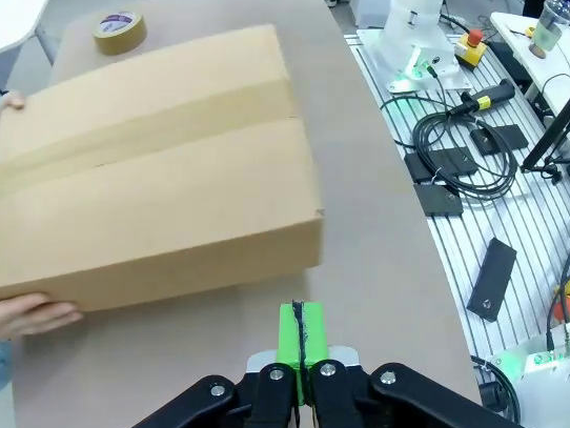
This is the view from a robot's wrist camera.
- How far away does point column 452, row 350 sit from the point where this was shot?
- 42.3 centimeters
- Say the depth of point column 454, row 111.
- 75.0 centimeters
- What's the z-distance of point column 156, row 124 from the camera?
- 33.1 centimeters
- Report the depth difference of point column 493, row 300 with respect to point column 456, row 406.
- 50.2 centimeters
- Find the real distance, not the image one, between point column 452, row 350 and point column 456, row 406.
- 39.9 centimeters
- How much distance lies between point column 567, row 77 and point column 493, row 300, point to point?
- 71.2 centimeters
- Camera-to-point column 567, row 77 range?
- 80.1 centimeters
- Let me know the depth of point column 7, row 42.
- 73.3 centimeters
